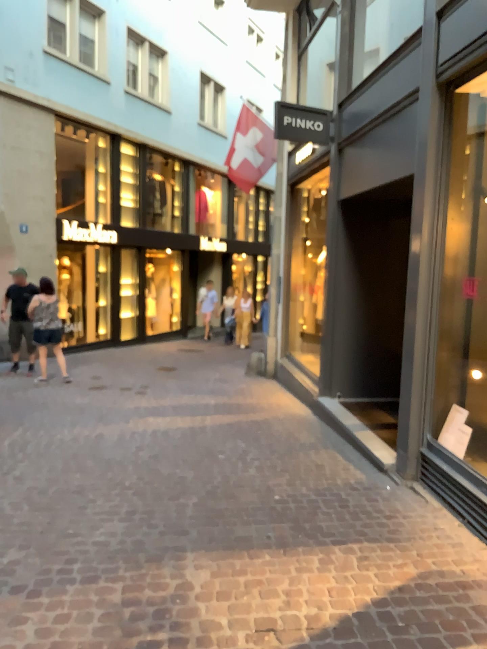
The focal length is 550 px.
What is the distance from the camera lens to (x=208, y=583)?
2520 mm

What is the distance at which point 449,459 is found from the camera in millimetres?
3605

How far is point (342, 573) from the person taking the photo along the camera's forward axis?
2.61 metres

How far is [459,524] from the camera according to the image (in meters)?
3.22

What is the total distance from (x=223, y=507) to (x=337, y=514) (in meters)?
0.71

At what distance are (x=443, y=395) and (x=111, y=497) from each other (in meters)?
2.43

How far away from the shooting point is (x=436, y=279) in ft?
12.6

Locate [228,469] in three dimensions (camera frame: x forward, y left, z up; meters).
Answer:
(4.23, 0.11, -1.17)

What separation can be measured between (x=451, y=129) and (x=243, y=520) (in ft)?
9.59

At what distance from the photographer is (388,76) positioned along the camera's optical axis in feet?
15.4

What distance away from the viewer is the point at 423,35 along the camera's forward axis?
3801 millimetres

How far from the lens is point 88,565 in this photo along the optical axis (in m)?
2.68

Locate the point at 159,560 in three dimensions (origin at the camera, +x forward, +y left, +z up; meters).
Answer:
(2.73, 0.41, -1.21)

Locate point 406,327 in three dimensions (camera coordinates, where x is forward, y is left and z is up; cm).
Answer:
(406, -121, -7)

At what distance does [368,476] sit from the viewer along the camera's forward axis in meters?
4.06

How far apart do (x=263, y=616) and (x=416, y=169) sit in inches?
121

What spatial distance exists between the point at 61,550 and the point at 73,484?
1.02m
